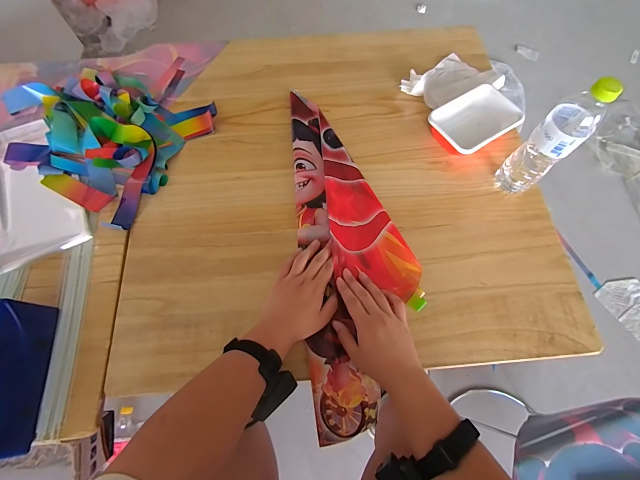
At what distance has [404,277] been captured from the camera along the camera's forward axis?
0.539 m

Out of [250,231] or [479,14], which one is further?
[479,14]

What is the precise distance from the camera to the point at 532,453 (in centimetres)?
53.9

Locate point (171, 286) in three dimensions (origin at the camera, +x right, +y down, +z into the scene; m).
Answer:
(-0.257, 0.080, 0.551)

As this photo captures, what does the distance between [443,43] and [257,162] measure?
1.737ft

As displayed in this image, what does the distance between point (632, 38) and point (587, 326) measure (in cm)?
181.9

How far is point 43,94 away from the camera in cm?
67.1

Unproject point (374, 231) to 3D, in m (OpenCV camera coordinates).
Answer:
(0.098, -0.015, 0.568)

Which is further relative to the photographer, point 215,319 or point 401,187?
point 401,187

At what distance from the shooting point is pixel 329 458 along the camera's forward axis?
0.917 m

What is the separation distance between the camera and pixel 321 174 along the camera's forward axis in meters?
0.606

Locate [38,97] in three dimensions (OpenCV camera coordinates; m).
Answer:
(-0.601, -0.303, 0.679)

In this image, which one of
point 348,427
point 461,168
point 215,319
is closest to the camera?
point 348,427

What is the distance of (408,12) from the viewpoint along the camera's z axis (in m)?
1.613

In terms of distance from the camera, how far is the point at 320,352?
0.510 m

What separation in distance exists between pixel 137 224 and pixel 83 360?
0.242 metres

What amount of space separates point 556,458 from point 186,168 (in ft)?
2.745

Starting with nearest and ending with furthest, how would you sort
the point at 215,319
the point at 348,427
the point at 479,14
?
the point at 348,427 < the point at 215,319 < the point at 479,14

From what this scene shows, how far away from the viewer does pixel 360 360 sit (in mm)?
461

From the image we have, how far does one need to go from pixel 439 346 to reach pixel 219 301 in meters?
0.371

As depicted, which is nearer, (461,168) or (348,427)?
(348,427)

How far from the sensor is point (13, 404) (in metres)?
0.452

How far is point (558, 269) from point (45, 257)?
0.927 m
